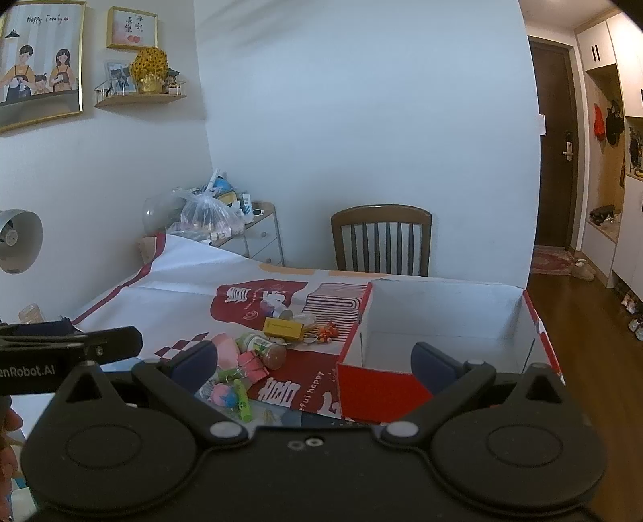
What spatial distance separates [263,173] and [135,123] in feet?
2.25

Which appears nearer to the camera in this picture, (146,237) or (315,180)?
(146,237)

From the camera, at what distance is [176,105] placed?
117.1 centimetres

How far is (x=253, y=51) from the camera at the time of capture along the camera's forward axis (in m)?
1.14

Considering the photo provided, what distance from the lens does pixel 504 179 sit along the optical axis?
3.478 feet

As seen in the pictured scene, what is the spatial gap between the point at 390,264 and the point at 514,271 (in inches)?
24.85

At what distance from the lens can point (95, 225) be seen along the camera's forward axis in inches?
34.47

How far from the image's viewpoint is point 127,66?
80.0 cm

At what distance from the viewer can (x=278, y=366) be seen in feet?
1.61

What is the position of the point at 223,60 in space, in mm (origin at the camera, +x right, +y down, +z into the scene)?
(-476, -1101, 1200)

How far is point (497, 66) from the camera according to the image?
2.770ft

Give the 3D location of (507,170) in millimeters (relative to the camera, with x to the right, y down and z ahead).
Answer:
(823, -446, 1036)

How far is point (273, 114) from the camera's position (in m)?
1.28

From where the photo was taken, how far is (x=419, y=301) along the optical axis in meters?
0.49

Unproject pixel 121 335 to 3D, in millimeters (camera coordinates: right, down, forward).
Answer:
(-112, 35, 143)

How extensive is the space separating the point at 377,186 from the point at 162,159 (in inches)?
38.78

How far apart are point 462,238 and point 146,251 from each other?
4.434 feet

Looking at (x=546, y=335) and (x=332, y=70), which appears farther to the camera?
(x=332, y=70)

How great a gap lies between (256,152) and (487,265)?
4.114 ft

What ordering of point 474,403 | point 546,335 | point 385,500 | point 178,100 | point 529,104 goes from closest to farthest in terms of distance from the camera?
1. point 385,500
2. point 474,403
3. point 546,335
4. point 529,104
5. point 178,100

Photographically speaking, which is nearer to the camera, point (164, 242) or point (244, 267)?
point (244, 267)

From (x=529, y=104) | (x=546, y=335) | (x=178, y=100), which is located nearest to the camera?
(x=546, y=335)

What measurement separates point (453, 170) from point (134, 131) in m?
1.37
